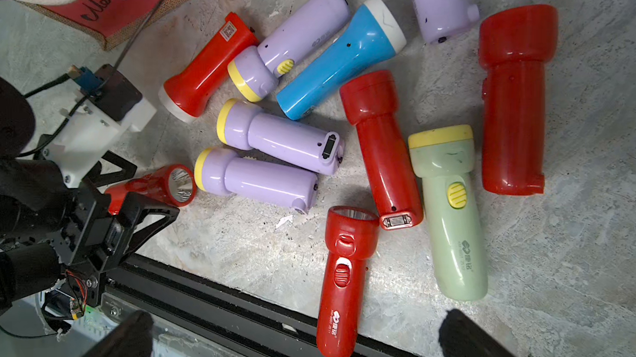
**Which vertical rule-of-thirds line is the red flashlight at [518, 35] nearer to: left or right? Return JSON.**
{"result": "right"}

**Looking from the camera, on which side of the pale green flashlight at [440, 148] would you fail to find the lilac flashlight at [301, 145], left or right? Return JSON.**
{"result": "right"}

**Is a small leftward camera yaw a good way to centre the red flashlight at [518, 35]? Return JSON.**
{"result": "no"}

**Knock the pale green flashlight at [440, 148] into the lilac flashlight at [301, 145]: which way does the lilac flashlight at [301, 145] go on camera, right or left? Return JSON.**
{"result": "left"}

**In top-left-origin pixel coordinates, is the y of the red flashlight at [518, 35] minus the y of the pale green flashlight at [440, 148] positive or negative? Return JSON.**
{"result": "negative"}

